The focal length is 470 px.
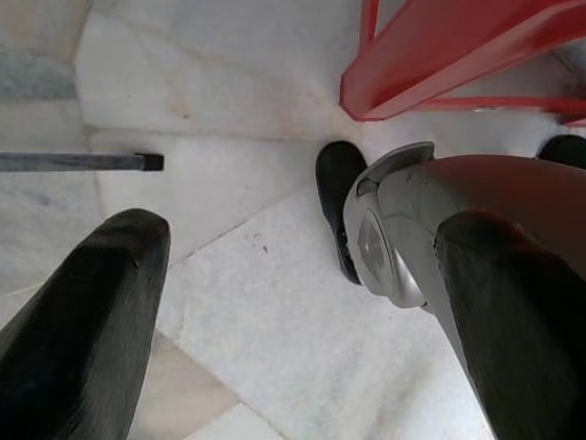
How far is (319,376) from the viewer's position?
0.661 meters

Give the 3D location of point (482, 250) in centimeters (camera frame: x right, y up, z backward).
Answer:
(3.4, -0.5, -8.5)

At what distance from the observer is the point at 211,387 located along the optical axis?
664 millimetres

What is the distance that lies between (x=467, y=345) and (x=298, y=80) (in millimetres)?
535

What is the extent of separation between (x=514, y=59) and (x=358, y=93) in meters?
0.273

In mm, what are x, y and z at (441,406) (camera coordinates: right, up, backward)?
(209, -261, -666)

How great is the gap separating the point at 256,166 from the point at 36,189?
301 mm

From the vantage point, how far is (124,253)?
0.074 m

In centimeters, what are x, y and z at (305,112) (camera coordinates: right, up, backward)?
(1.7, 13.8, -59.6)

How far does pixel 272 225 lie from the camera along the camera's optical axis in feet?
2.034

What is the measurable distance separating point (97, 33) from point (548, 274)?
0.630m

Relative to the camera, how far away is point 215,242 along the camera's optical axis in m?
0.624

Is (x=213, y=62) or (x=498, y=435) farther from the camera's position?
(x=213, y=62)

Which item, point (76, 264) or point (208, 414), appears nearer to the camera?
point (76, 264)

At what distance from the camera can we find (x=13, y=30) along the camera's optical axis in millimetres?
572

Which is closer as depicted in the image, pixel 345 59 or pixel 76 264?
pixel 76 264

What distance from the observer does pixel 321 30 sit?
1.891 feet

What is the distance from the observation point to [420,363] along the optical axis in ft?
2.145

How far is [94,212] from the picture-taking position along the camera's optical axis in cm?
61.4

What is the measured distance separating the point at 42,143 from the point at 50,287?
0.619 meters

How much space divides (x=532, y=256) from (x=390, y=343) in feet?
1.975
